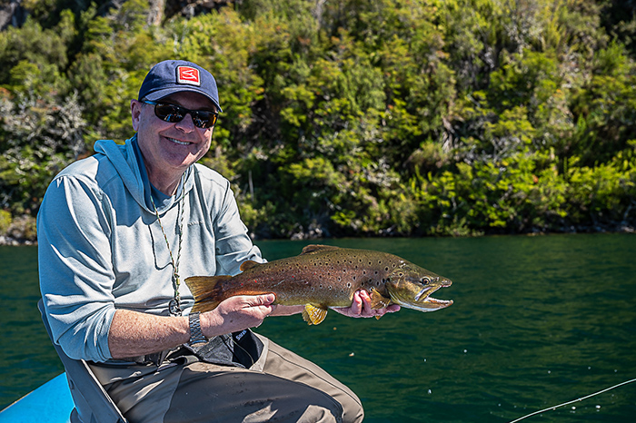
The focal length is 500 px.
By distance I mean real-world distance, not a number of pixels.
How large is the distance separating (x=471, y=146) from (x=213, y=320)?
2412 cm

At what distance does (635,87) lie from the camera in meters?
23.5

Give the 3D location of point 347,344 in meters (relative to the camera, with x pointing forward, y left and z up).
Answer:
(7.15, -0.42, -1.90)

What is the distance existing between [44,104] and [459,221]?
23554mm

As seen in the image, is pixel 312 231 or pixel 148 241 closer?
pixel 148 241

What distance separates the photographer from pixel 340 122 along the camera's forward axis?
27000mm

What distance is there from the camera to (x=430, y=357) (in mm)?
6379

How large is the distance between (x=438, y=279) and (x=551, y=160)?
2454cm

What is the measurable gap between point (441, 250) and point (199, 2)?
29863mm

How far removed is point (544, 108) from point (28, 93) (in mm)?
28258

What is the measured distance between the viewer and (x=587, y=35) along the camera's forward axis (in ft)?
94.7

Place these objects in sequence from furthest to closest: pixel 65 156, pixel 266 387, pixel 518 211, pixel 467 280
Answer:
pixel 65 156 → pixel 518 211 → pixel 467 280 → pixel 266 387

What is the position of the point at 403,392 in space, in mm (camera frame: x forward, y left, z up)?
(5301, -907, -1914)

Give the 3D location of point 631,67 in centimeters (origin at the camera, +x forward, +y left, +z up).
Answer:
(2412, -1508, 692)

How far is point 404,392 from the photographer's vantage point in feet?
17.4

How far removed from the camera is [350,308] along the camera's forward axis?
111 inches

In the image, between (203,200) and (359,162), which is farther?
(359,162)

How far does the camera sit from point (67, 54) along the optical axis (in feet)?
109

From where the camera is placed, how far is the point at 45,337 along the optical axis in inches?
311

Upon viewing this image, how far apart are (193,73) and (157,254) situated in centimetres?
90

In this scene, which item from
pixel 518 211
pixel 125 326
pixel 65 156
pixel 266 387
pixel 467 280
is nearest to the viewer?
pixel 125 326

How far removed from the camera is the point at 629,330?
6973mm
